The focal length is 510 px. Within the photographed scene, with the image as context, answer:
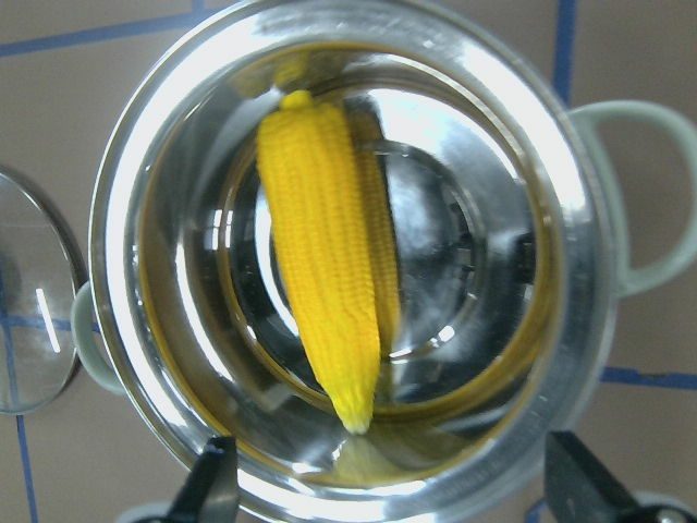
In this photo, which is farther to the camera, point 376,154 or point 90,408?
point 90,408

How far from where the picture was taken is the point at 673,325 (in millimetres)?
297

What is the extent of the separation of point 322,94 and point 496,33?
0.381ft

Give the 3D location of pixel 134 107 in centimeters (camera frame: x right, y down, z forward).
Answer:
(-10.1, -7.3, 23.6)

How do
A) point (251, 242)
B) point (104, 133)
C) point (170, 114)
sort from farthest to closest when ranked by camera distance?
point (104, 133), point (251, 242), point (170, 114)

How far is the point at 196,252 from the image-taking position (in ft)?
0.988

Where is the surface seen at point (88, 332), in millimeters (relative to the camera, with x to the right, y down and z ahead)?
(-151, 40, 292)

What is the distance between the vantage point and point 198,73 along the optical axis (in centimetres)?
23.0

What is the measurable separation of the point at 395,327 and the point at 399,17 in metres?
0.178

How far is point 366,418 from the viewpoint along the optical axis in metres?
0.282

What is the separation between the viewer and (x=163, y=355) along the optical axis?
271 millimetres

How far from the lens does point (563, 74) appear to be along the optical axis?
11.52 inches

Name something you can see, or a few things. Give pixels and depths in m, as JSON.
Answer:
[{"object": "steel wall", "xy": [194, 256], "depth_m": 0.300}]

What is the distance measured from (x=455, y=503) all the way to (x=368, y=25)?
20.2cm

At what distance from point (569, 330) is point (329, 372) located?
0.430 ft

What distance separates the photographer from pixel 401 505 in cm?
22.8

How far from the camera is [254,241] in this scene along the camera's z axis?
1.090 ft

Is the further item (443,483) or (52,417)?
(52,417)
